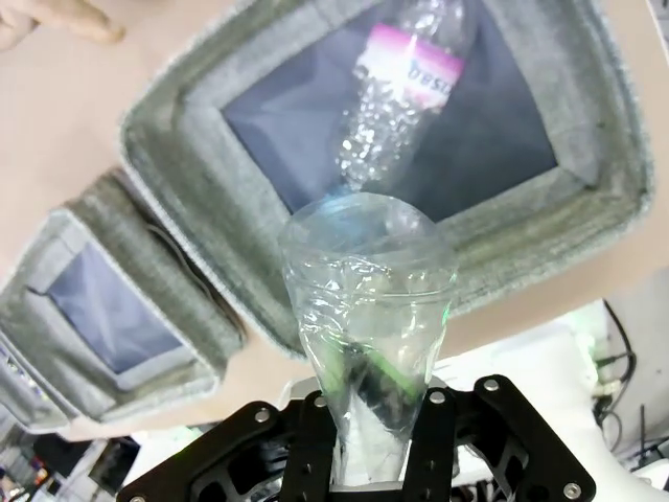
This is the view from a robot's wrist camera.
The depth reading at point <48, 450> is 49 in.
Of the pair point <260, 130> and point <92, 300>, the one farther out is point <92, 300>.
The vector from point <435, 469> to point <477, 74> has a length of 10 in.
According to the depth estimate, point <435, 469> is 3 in from the camera.
